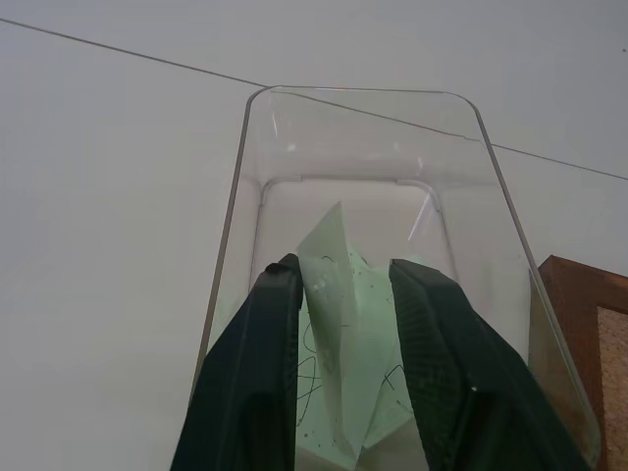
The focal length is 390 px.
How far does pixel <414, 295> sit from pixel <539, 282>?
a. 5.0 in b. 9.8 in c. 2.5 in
a
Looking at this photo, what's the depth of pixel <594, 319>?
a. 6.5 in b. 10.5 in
a
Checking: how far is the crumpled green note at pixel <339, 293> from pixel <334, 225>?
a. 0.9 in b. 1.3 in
a
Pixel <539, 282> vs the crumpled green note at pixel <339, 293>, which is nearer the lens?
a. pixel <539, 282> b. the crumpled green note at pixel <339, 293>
b
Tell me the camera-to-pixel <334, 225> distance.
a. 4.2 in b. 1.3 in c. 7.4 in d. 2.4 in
a
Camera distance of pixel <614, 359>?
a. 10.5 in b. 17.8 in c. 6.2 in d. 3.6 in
c
